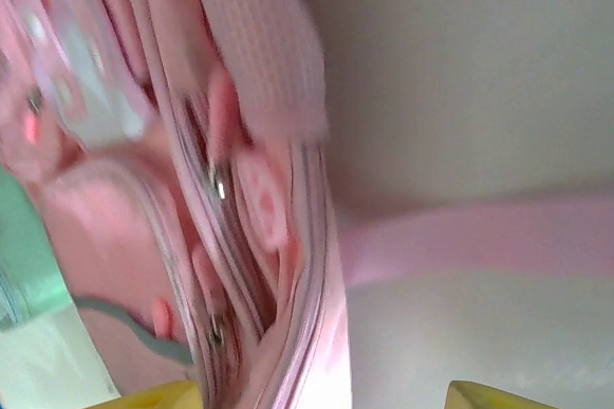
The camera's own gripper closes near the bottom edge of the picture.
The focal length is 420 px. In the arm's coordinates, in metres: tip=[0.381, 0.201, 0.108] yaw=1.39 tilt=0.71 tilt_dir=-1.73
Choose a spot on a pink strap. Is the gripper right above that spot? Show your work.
Pink strap: pixel (593, 235)
Where the gripper would land: (482, 260)
Error right in the image ≈ 0.031 m
Error up in the image ≈ 0.020 m
Image right, in the arm's axes = (cos(yaw), sin(yaw)) = (cos(1.39), sin(1.39)) = (0.180, 0.984)
Image up, in the arm's axes = (-sin(yaw), cos(yaw)) = (-0.984, 0.180)
Move = error right × image right + error up × image up = 0.031 × (0.180, 0.984) + 0.020 × (-0.984, 0.180) = (-0.014, 0.034) m
New position = tip + move = (0.381, 0.201) + (-0.014, 0.034) = (0.367, 0.235) m
Length of the move = √((-0.014)² + 0.034²) = 0.037 m
Lined up (within 0.02 m)? 0.037 ≥ 0.02, so no
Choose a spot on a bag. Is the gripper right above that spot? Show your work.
Bag: pixel (156, 126)
Where the gripper would land: (482, 260)
Error right in the image ≈ -0.127 m
Error up in the image ≈ 0.041 m
Image right, in the arm's axes = (cos(yaw), sin(yaw)) = (cos(1.39), sin(1.39)) = (0.180, 0.984)
Image up, in the arm's axes = (-sin(yaw), cos(yaw)) = (-0.984, 0.180)
Move = error right × image right + error up × image up = -0.127 × (0.180, 0.984) + 0.041 × (-0.984, 0.180) = (-0.063, -0.118) m
New position = tip + move = (0.381, 0.201) + (-0.063, -0.118) = (0.318, 0.083) m
Length of the move = √((-0.063)² + (-0.118)²) = 0.134 m
Lined up (within 0.02 m)? 0.134 ≥ 0.02, so no
